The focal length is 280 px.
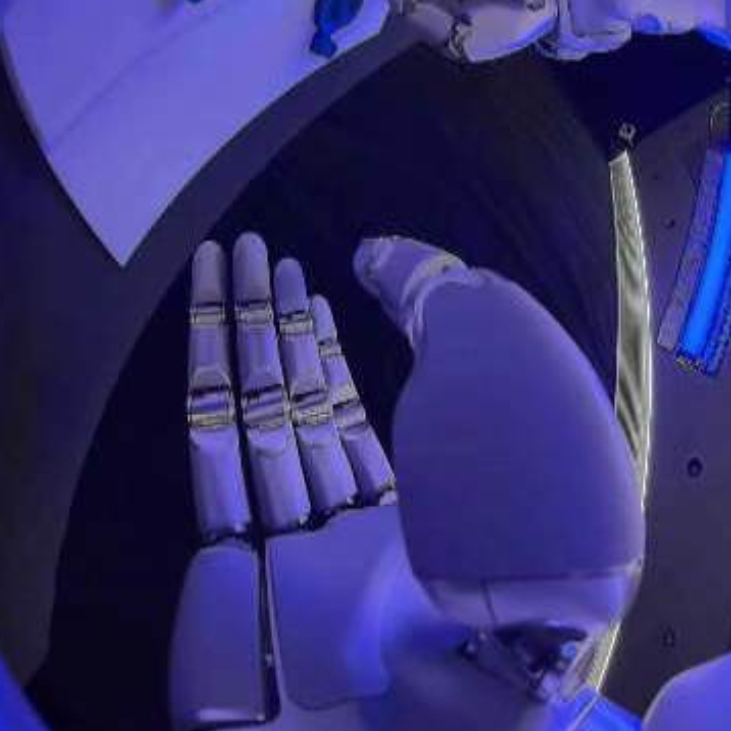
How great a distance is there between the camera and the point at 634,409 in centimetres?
134.4

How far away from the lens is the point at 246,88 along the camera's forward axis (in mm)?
171

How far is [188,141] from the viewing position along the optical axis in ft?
0.506

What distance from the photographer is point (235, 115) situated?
0.183 meters

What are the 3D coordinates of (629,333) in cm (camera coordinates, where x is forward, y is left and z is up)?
(146.9, -201.2, 16.0)

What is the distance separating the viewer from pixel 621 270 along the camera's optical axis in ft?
5.228

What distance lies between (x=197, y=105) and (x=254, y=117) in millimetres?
82

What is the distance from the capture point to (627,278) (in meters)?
1.540

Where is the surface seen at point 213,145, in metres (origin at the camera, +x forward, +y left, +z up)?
(0.184, 0.132, 0.141)

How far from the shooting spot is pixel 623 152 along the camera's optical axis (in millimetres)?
1606

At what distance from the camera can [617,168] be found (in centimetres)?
168.4

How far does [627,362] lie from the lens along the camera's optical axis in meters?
1.445

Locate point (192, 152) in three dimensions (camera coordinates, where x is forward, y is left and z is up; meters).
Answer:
(0.166, 0.138, 0.126)
